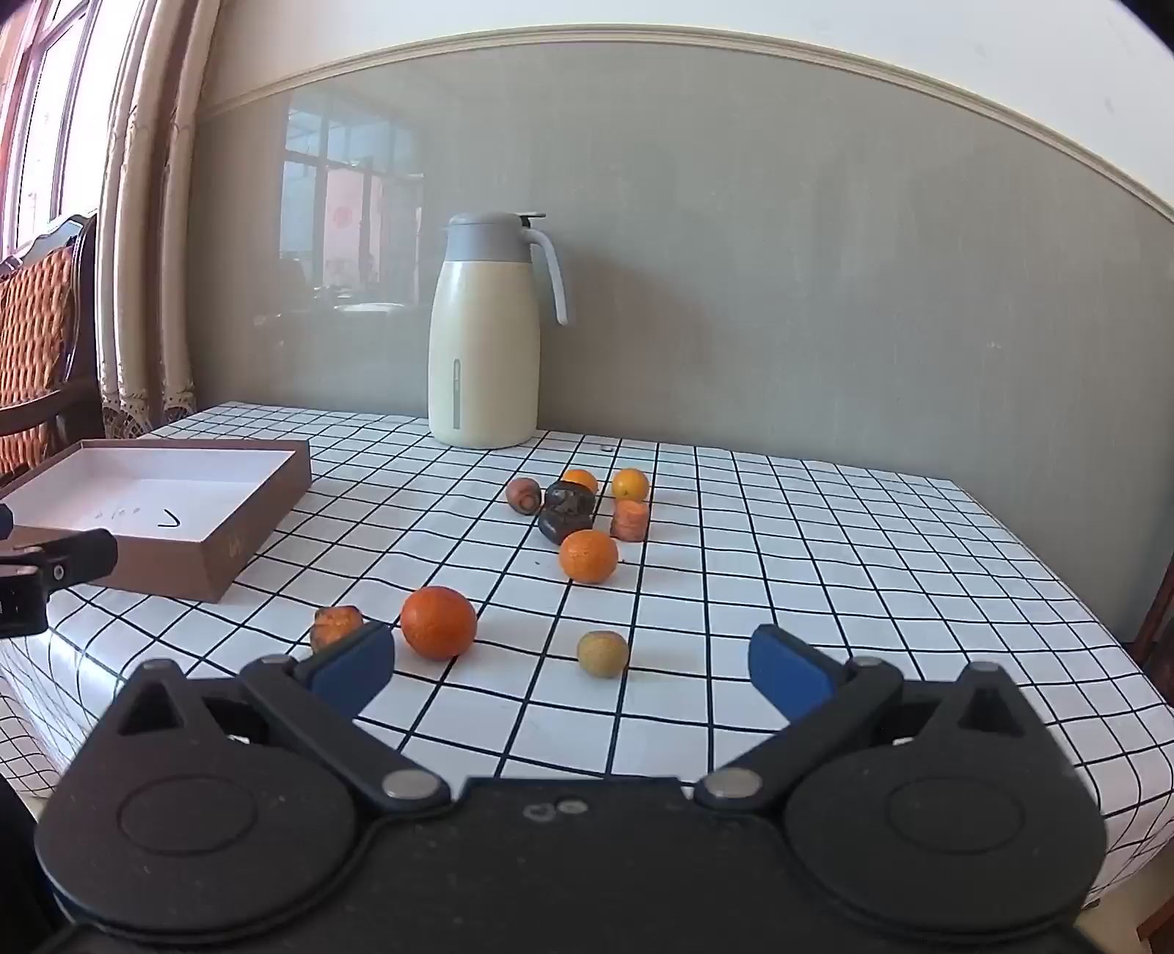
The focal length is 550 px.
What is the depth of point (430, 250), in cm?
68.3
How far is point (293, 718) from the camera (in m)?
0.07
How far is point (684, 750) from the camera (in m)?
0.24
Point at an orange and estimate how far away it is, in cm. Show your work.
Position in the image: (438, 621)
Endpoints: (425, 586), (452, 657)
Span in pixels = √((452 − 425)² + (657 − 586)²) = 76 px
Physical span ≈ 4.1 cm
Distance from the camera = focal length × physical span / span in pixels = 550 × 4.1 / 76 = 29.7 cm
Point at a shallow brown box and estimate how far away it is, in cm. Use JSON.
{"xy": [189, 511], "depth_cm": 41.7}
